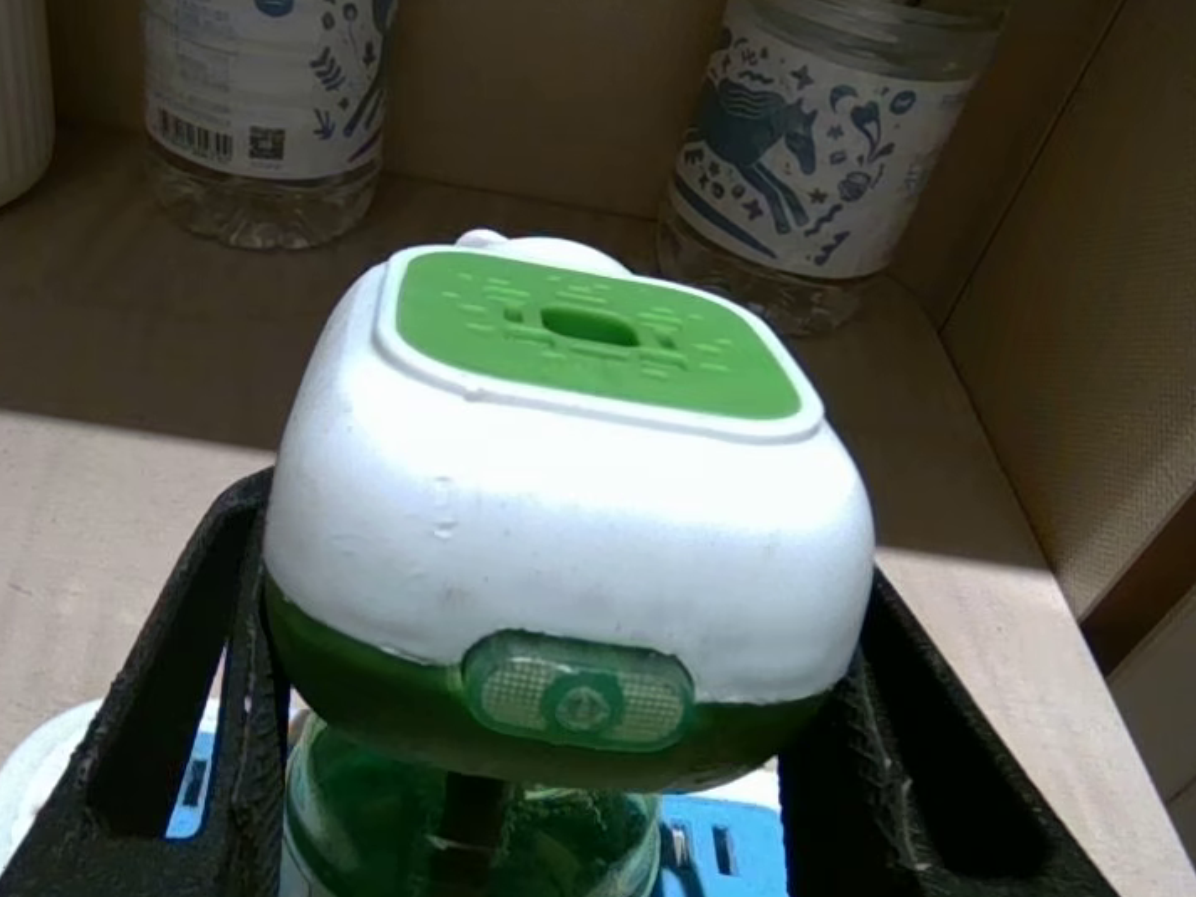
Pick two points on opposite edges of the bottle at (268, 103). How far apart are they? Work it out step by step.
True span ≈ 6.3 cm
Edges: (146, 103), (384, 103)
Span in the image = 384 − 146 = 238 px
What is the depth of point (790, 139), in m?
0.28
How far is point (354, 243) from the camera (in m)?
0.32
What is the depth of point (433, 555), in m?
0.06
